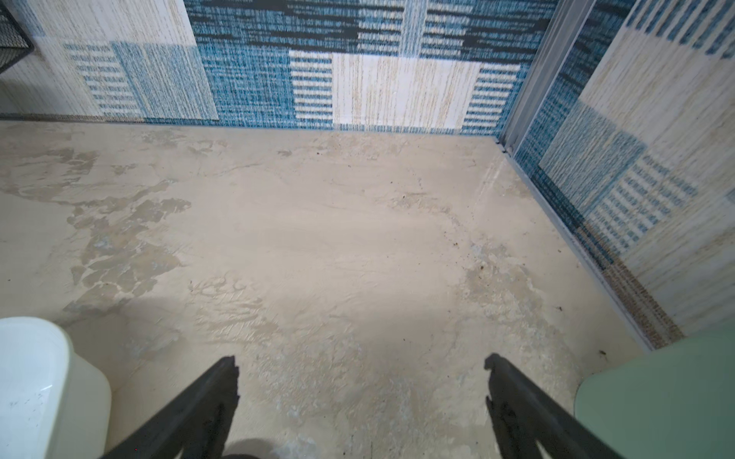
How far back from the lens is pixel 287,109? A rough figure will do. Around 48 cm.
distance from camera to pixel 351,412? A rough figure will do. Depth: 20 cm.
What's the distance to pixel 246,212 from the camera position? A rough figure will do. About 32 cm from the camera.
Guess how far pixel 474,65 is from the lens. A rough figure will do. About 44 cm from the camera.
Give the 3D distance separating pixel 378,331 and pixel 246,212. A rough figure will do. It comes to 21 cm.
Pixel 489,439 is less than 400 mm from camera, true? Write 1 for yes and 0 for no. 1
